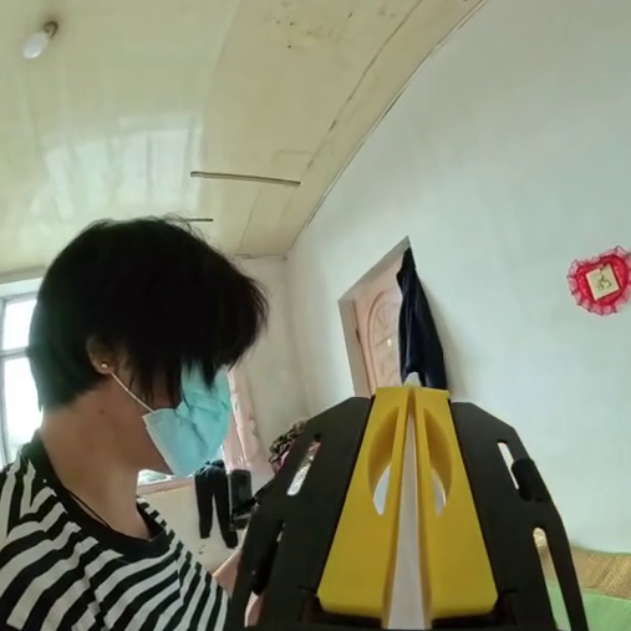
**Camera-to-pixel x=271, y=260 range?
(1) 640 cm
(2) 1216 cm**
(1)

**Camera-to-pixel x=296, y=286 range?
(1) 579 cm
(2) 1061 cm**
(1)

**Camera-to-pixel x=449, y=156 range?
(1) 130 cm
(2) 66 cm
(3) 34 cm
(4) 256 cm**
(4)

**Camera-to-pixel x=378, y=341 range?
(1) 169 cm
(2) 362 cm**
(2)

**Camera-to-pixel x=214, y=172 range?
(1) 200 cm
(2) 95 cm
(3) 890 cm
(4) 422 cm**
(4)

**Camera-to-pixel x=505, y=382 range?
(1) 22 cm
(2) 93 cm
(3) 193 cm
(4) 45 cm**
(3)

**Report the depth value at pixel x=615, y=326.
(1) 236 cm
(2) 130 cm**
(2)

